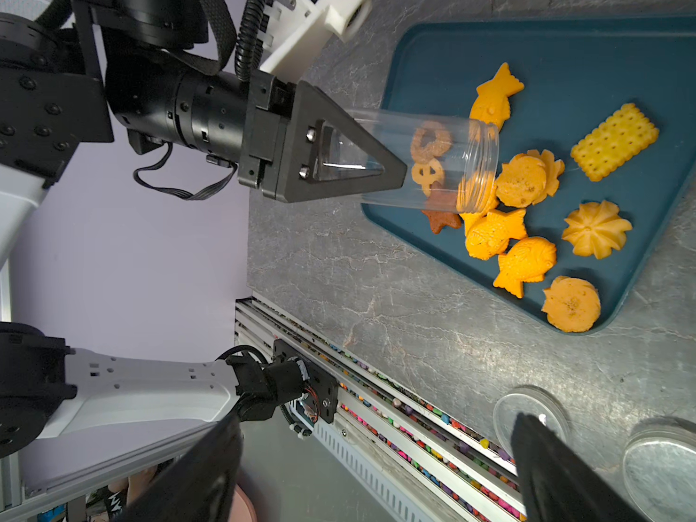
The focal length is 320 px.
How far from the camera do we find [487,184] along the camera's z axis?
192 millimetres

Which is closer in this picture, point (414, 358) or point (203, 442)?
point (203, 442)

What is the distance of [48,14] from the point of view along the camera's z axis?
0.594 feet

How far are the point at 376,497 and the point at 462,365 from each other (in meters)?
0.246

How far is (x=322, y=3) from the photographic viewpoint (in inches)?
7.01

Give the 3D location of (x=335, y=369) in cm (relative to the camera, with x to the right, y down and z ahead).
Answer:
(-1.7, 16.6, 52.7)

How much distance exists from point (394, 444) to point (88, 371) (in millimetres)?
361

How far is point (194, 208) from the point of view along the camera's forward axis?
2.319ft

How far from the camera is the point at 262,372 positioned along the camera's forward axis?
52.3 cm

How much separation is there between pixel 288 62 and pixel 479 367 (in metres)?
0.305

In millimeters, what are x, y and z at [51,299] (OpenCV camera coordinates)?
(-525, 63, 619)

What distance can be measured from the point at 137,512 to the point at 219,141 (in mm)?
176

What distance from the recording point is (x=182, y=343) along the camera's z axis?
0.764 metres

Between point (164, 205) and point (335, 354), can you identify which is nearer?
point (335, 354)

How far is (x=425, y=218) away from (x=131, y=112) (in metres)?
0.277

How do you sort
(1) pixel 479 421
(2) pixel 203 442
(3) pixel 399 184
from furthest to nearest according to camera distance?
(1) pixel 479 421 > (3) pixel 399 184 > (2) pixel 203 442

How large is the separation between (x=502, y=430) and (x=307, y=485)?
0.429 metres

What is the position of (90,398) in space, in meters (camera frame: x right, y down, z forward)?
(-0.254, 0.128, 0.343)

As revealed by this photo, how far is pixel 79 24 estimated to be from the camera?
168 mm

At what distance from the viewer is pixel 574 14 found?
244mm

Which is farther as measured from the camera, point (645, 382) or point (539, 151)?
point (539, 151)

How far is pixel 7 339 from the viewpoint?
1.057 feet

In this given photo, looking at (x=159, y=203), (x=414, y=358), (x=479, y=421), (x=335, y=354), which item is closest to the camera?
(x=479, y=421)
